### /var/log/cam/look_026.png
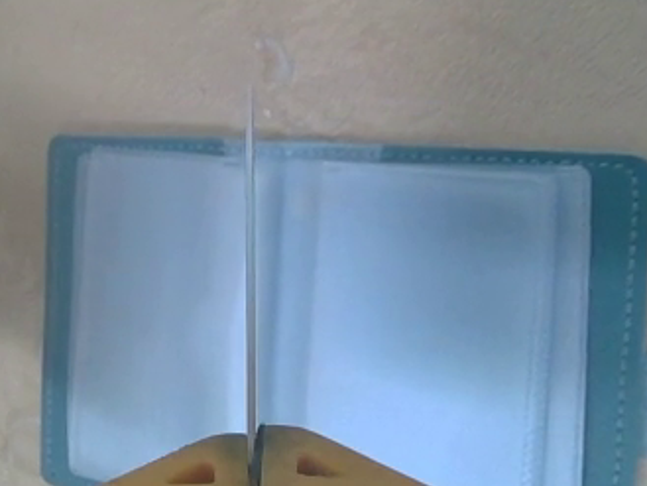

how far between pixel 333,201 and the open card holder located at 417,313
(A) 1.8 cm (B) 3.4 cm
B
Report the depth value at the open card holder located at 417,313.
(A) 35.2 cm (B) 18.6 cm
B
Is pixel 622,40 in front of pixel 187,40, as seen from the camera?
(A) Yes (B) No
A
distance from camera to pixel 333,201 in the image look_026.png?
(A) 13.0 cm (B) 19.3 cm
B
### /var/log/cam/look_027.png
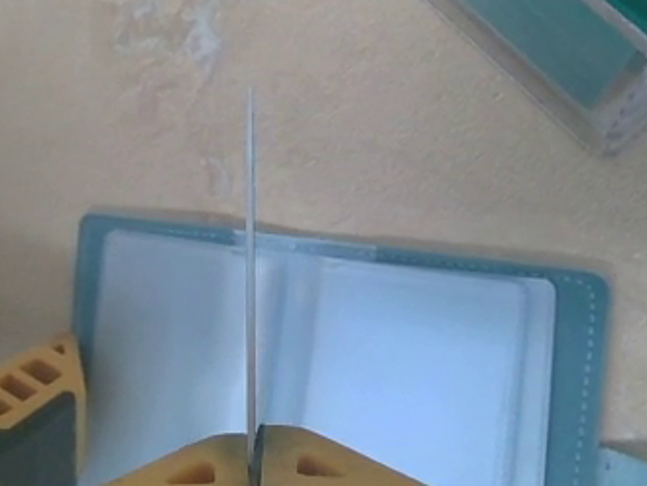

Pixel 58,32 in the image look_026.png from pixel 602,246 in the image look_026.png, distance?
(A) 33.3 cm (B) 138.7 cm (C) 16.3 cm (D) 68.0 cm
C
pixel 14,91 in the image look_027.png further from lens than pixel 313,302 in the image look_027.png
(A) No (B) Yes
B
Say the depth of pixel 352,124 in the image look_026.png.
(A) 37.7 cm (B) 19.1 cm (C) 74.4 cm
B
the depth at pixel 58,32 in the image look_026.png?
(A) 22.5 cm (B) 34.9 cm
A
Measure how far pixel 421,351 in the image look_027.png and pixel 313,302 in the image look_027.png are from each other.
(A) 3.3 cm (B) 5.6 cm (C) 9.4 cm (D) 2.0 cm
A
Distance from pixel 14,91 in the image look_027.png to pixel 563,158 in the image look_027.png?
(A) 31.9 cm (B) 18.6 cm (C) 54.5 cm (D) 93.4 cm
B
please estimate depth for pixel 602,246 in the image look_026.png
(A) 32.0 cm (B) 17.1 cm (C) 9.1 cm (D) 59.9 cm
B
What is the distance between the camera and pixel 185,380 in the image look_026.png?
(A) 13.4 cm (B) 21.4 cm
B
